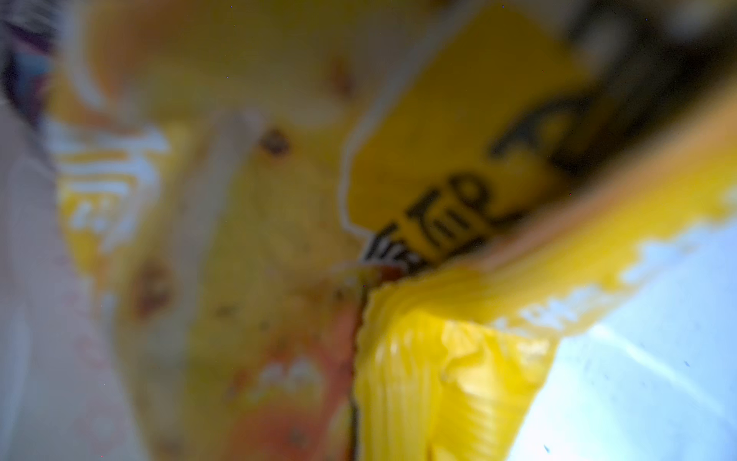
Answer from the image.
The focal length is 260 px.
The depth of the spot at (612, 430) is 12.7 centimetres.
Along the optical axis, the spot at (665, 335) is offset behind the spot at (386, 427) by 7.0 centimetres.
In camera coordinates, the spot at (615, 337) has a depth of 14.2 centimetres.
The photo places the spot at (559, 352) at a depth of 14.5 centimetres.
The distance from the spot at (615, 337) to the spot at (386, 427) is 15.1 centimetres.
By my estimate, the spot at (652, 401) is 12.9 centimetres from the camera.
